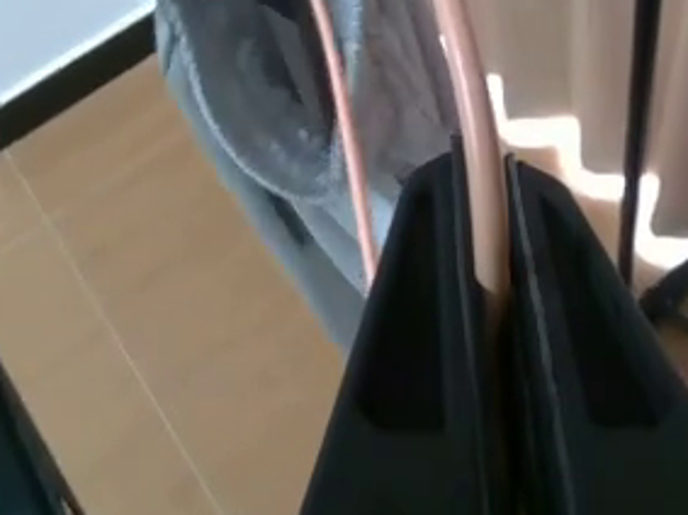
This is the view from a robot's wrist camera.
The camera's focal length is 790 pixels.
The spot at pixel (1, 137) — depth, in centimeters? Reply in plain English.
The distance between the lens and the spot at pixel (1, 137) is 182.9 centimeters.

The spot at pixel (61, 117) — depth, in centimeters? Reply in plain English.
The distance between the lens and the spot at pixel (61, 117) is 177.9 centimeters.

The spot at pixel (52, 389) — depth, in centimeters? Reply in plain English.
The distance between the lens and the spot at pixel (52, 389) is 143.3 centimeters.

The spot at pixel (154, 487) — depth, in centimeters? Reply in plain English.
The distance between the lens and the spot at pixel (154, 487) is 128.2 centimeters.

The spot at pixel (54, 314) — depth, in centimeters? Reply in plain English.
The distance between the lens and the spot at pixel (54, 314) is 151.1 centimeters.

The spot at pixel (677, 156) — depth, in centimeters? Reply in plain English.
The distance between the lens and the spot at pixel (677, 156) is 96.1 centimeters.

